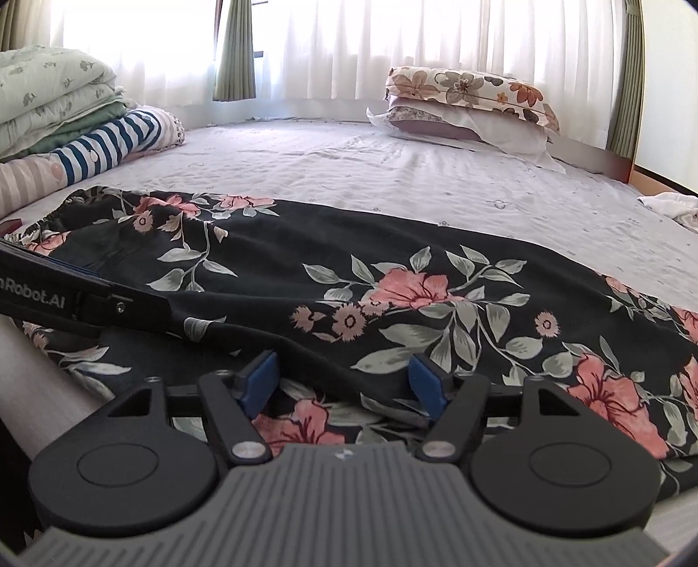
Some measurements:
Measured from the camera, the farther of the point at x=460, y=409 and the point at x=308, y=318 is the point at x=308, y=318.
When the point at x=180, y=114 and the point at x=147, y=237 are compared by distance to the camera, the closer is the point at x=147, y=237.
The point at x=364, y=412 appears at a camera distance of 0.140m.
distance from the point at x=364, y=412 to the point at x=460, y=409 is roughly 0.077m
Checking the point at x=344, y=423 against the point at x=126, y=251, the one with less depth is the point at x=344, y=423.
